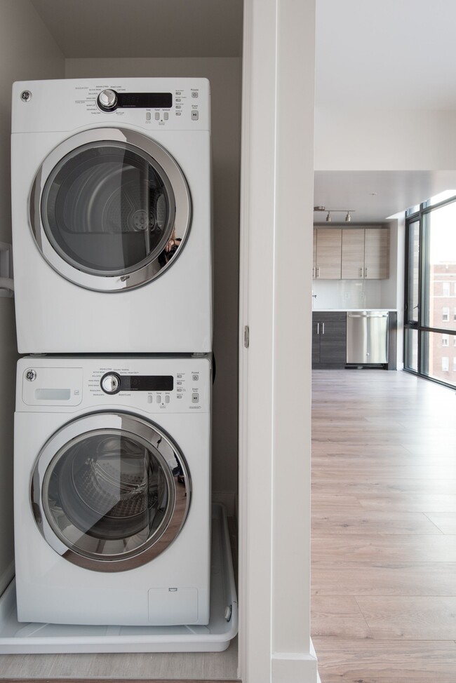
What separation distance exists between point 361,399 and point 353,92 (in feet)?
9.47

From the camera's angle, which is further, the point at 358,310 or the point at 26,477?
the point at 358,310

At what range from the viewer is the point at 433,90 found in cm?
414

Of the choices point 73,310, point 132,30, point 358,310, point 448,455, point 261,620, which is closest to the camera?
point 261,620

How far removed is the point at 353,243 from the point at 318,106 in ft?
11.7

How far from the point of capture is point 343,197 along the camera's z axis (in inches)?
238

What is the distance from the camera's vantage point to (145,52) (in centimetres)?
229

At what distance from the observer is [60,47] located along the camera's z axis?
7.37 ft

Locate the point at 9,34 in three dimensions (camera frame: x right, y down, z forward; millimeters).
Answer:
(-726, -1019, 1717)

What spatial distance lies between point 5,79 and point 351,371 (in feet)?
21.1

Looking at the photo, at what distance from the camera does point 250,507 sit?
1293mm

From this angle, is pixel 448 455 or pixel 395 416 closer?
pixel 448 455

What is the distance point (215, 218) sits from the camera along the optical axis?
235cm

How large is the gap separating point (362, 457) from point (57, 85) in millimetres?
2780

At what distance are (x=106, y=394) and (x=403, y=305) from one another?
6.87m

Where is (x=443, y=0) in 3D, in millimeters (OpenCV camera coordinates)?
(1198, -1901, 2879)

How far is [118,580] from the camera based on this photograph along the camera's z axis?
152 cm

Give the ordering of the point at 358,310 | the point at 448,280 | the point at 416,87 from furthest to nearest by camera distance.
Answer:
the point at 358,310 > the point at 448,280 > the point at 416,87

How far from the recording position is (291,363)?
4.27 feet

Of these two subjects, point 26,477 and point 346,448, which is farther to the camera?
point 346,448

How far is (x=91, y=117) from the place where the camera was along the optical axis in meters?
1.50

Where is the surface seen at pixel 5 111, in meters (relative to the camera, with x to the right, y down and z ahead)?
(-0.73, -0.76, 1.70)

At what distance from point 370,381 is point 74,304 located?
18.0 feet
